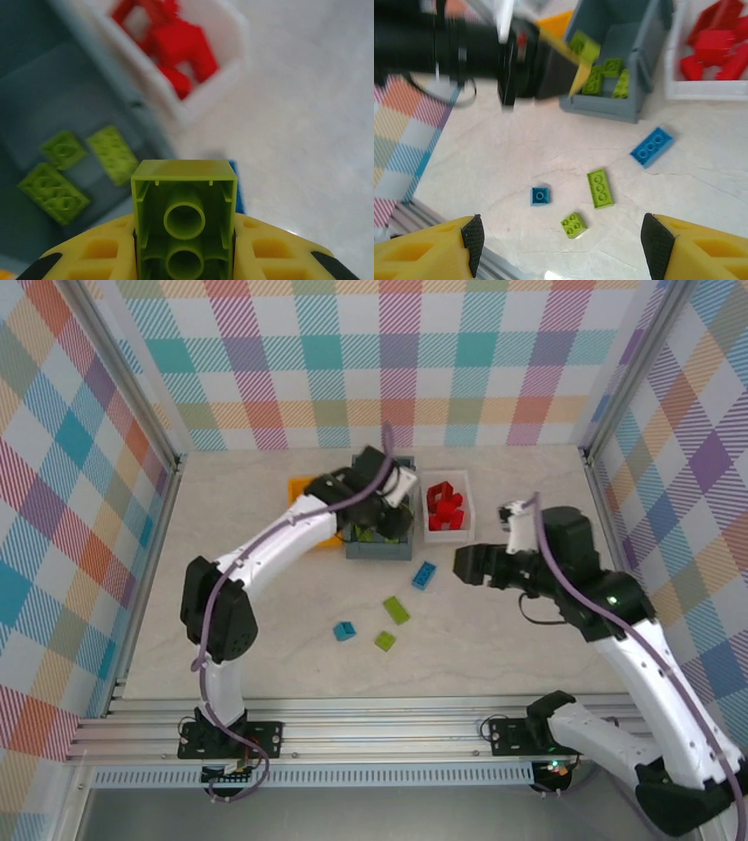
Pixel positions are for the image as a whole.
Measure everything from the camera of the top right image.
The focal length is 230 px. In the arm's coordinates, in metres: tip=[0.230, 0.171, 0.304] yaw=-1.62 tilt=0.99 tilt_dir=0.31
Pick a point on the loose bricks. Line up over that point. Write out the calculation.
Loose bricks: at (600, 188)
Going straight down, the gripper lands at: (659, 243)
Error right in the picture ~ -0.078 m
Error up in the picture ~ 0.088 m
Picture right, in the arm's axes = (cos(yaw), sin(yaw)) = (cos(-1.62), sin(-1.62)) = (-0.049, -0.999)
Picture up, in the arm's axes = (-sin(yaw), cos(yaw)) = (0.999, -0.049)
Move = error right * picture right + error up * picture up = -0.078 * (-0.049, -0.999) + 0.088 * (0.999, -0.049) = (0.092, 0.074) m
New position = tip + move = (0.230, 0.171) + (0.092, 0.074) = (0.322, 0.245) m
Distance to move = sqrt(0.092**2 + 0.074**2) = 0.118 m
Lined up before moving (within 0.02 m)? 0.118 >= 0.02, so no
